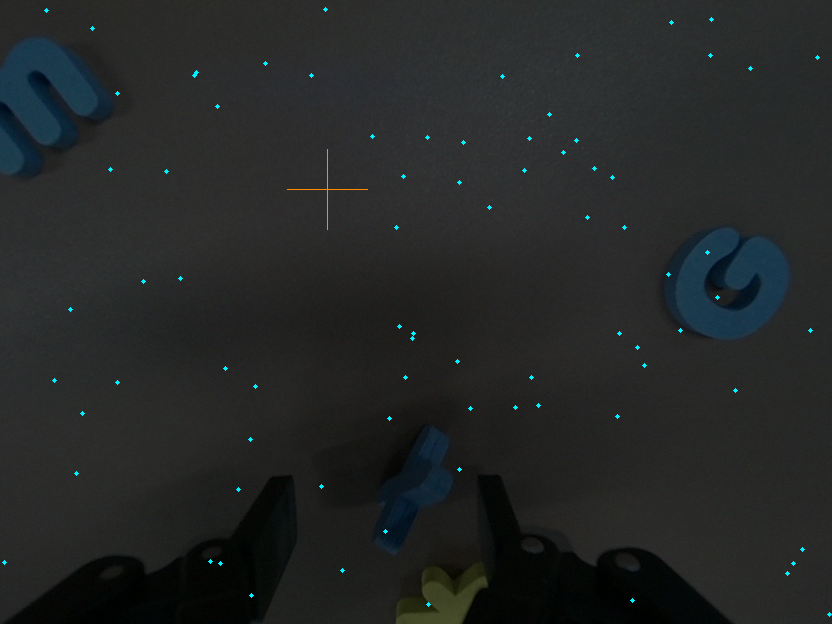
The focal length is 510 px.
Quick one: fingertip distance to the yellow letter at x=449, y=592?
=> 1.4 in
